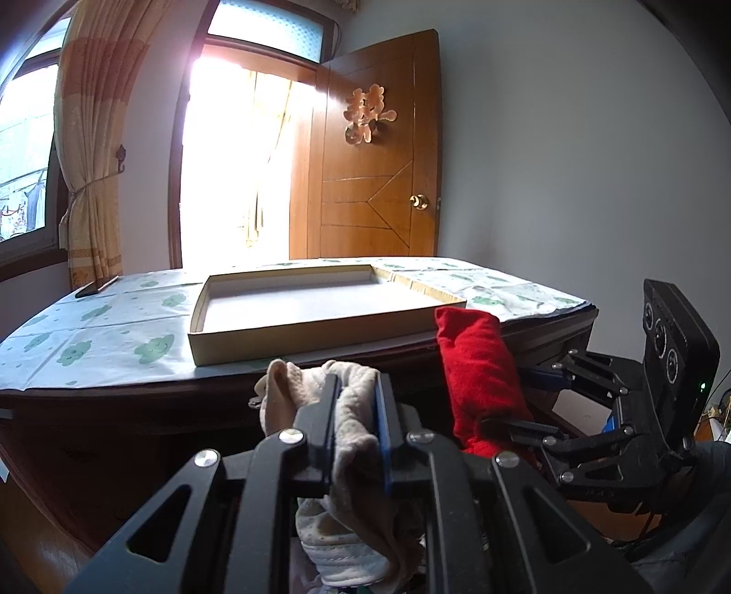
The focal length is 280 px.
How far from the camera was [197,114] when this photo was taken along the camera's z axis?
4.850ft

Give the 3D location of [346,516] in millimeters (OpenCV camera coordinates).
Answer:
(-4, 72, 82)

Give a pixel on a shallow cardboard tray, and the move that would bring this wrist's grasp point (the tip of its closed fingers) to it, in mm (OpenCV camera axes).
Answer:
(320, 311), offset (-47, -40, 222)

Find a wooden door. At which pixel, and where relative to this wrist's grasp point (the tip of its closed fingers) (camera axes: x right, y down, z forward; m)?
(379, 183), offset (0.102, -0.647, 1.070)

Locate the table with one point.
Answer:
(92, 338)

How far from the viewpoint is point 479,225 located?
1.022 m

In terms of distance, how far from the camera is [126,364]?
18.7 centimetres

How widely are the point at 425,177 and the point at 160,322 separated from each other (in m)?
1.117

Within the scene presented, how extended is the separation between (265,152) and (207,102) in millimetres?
749

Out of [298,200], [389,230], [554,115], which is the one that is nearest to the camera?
[554,115]

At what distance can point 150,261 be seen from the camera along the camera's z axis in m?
0.963

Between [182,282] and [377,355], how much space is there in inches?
17.38

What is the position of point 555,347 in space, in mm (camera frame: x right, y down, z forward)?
(341, 55, 395)

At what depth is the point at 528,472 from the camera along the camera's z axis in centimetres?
6.1

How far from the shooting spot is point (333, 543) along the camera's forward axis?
0.287ft

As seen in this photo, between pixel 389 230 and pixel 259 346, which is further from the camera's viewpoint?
pixel 389 230

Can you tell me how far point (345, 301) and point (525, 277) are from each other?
863 millimetres

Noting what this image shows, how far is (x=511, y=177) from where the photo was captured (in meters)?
0.872

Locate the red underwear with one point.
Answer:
(480, 366)

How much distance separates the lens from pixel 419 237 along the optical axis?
1.160 metres

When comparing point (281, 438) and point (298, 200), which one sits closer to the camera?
point (281, 438)
